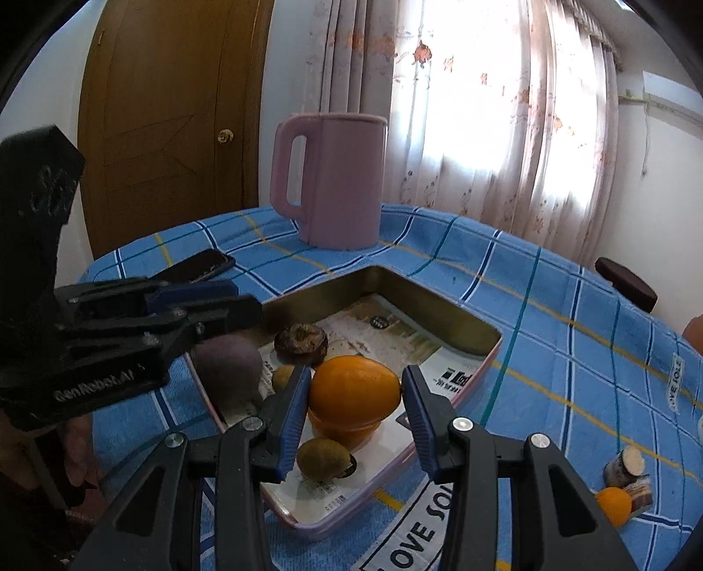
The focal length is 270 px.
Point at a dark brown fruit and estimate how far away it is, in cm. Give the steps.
Position in the image: (301, 341)
Edge pixels: (273, 342), (328, 346)
Size in pixels = sqrt((328 - 273)^2 + (346 - 342)^2) = 55 px
Actual size ≈ 4.3 cm
Distance from the camera = focal length * actual size / size in pixels = 270 * 4.3 / 55 = 21.1 cm
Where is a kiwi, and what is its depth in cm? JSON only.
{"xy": [323, 457], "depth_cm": 12.5}
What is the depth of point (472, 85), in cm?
81.5
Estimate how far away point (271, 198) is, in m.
0.36
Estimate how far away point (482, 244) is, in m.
0.38
